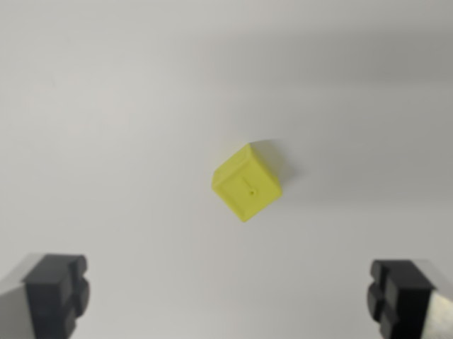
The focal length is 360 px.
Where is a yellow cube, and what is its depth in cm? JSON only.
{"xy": [248, 186], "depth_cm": 36.5}
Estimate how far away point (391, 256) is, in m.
0.446
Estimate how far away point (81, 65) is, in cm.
37.8
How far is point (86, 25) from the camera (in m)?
0.367
